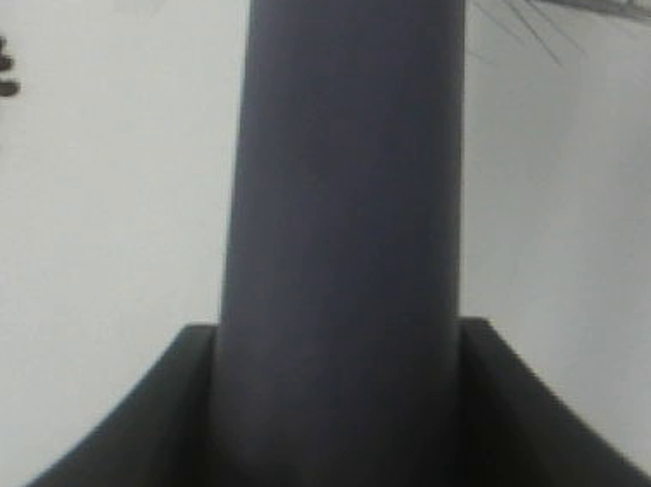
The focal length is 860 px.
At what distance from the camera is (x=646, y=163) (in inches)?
13.47

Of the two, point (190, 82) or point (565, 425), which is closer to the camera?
point (565, 425)

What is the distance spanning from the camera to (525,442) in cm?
8.8

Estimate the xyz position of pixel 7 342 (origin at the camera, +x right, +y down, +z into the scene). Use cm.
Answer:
(-13.0, 4.0, 36.1)

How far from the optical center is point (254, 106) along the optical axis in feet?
0.330

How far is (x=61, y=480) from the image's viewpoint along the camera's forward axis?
0.080 m

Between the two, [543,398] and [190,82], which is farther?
[190,82]

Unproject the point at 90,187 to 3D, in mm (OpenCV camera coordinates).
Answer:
(-97, -23, 357)

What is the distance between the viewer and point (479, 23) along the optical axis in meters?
0.346

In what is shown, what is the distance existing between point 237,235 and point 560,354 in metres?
0.270

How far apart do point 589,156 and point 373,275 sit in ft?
0.886

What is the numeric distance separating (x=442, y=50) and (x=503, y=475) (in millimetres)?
47

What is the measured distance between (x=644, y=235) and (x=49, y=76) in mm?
250

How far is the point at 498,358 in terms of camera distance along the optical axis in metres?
0.106

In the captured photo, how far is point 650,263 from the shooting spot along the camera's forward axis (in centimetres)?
34.3

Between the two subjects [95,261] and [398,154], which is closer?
[398,154]

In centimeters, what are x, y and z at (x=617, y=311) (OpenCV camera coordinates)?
(11.5, 2.6, 34.5)

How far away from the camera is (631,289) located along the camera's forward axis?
0.344 metres

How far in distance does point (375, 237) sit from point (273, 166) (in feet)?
0.047

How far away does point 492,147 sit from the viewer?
34.6 centimetres

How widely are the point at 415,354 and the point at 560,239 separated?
0.262 metres
